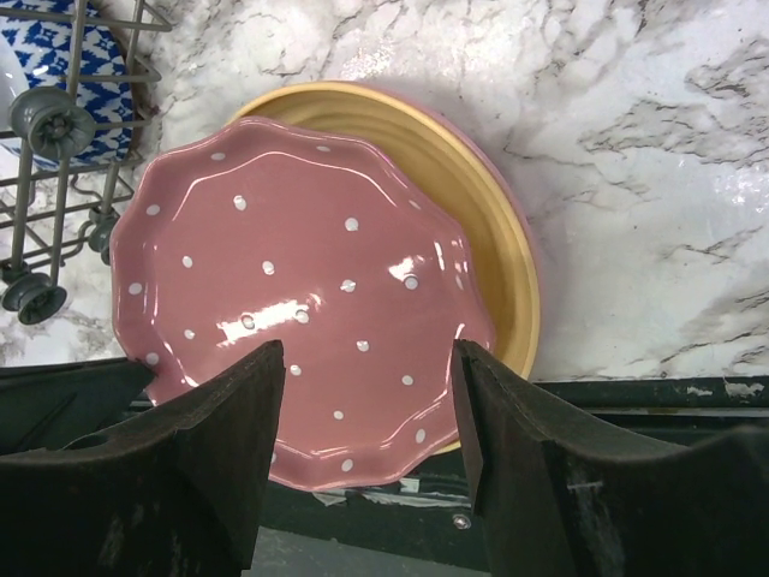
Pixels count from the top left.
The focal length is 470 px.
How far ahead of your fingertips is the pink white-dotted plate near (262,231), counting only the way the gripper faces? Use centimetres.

Something like 8.7 cm.

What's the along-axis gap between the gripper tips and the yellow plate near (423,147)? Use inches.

3.5 in or so.

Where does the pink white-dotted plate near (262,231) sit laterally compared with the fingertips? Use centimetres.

Roughly 5.4 cm to the left.

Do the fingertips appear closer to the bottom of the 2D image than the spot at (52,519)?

No.

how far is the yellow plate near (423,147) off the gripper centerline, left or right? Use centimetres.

From here, 2.1 cm to the right.

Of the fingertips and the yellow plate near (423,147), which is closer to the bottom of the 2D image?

The fingertips are nearer the bottom of the 2D image than the yellow plate near (423,147).

